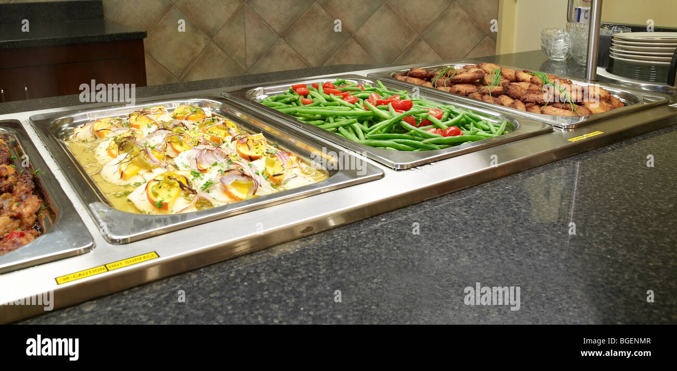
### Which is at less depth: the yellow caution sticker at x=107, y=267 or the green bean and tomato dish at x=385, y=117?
The yellow caution sticker

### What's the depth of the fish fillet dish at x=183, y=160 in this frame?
102.0 cm

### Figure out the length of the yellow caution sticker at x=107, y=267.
9.8 cm

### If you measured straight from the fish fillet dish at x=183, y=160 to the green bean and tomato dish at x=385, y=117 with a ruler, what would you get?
32.6 cm

